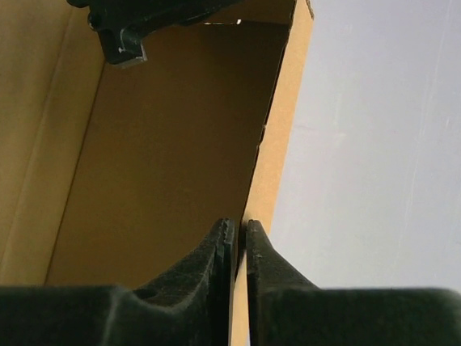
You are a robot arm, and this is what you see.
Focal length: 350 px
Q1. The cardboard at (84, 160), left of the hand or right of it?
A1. left

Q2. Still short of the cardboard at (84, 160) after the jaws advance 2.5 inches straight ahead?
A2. no

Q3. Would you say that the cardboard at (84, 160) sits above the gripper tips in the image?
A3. yes

